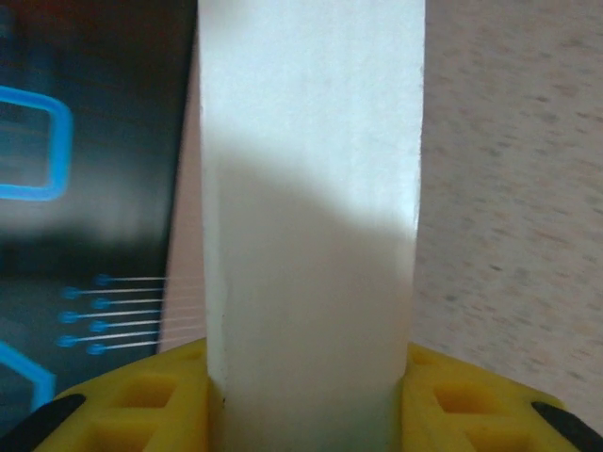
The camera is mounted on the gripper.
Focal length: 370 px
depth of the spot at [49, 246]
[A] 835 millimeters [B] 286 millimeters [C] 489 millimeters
C
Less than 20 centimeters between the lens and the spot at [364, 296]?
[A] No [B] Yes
B
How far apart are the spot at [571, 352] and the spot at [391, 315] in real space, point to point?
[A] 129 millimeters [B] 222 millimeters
A
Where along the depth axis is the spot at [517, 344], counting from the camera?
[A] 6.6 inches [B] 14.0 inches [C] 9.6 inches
A
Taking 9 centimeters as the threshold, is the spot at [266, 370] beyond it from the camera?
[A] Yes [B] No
B
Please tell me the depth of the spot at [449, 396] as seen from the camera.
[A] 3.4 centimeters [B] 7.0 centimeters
B
